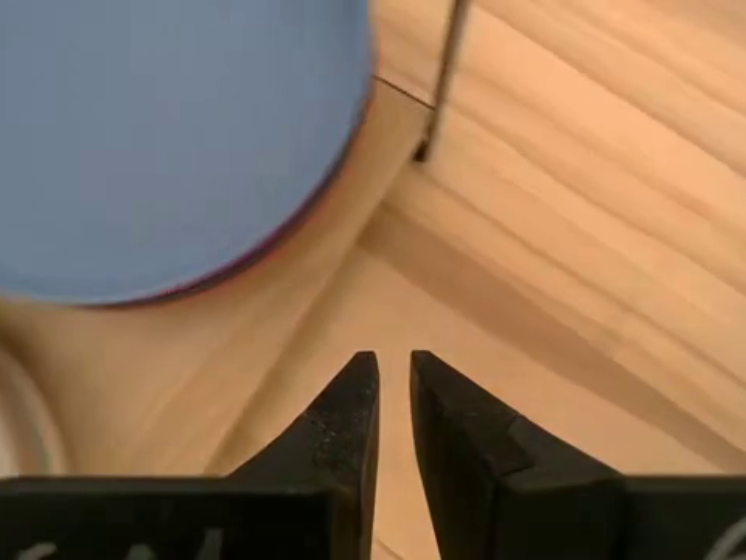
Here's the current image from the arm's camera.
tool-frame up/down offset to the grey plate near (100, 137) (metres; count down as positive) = -0.04
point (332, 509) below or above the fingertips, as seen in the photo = below
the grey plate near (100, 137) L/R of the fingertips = left
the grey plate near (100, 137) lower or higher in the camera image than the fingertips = higher
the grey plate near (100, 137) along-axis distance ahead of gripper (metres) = 0.12
